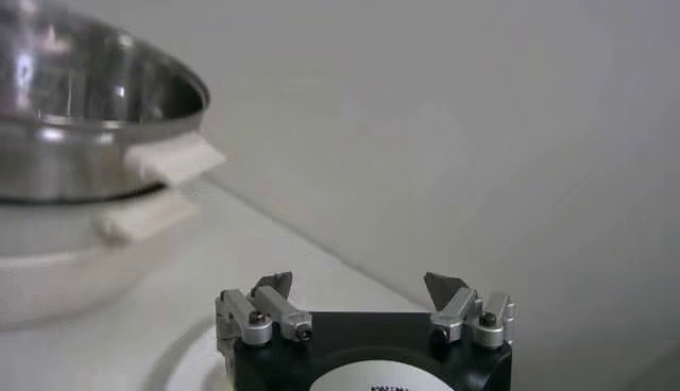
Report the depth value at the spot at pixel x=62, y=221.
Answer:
~289 mm
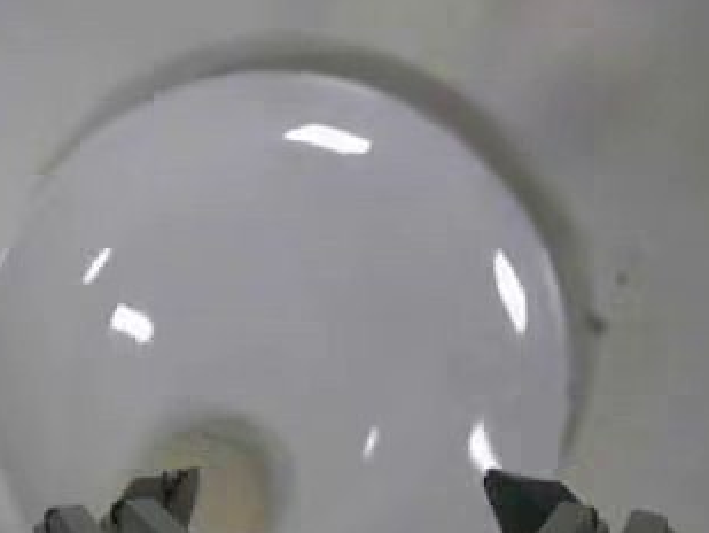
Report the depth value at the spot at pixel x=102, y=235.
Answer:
~403 mm
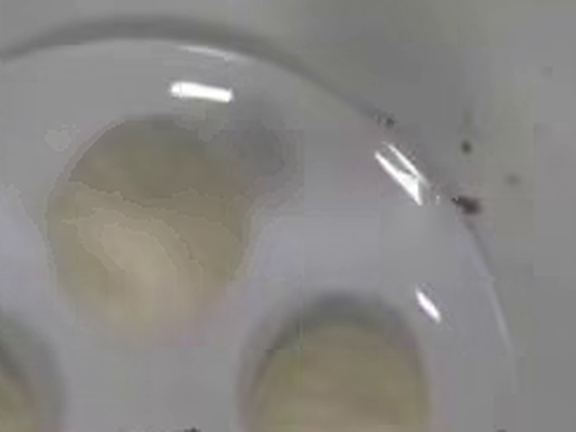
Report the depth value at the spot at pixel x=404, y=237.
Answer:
~364 mm
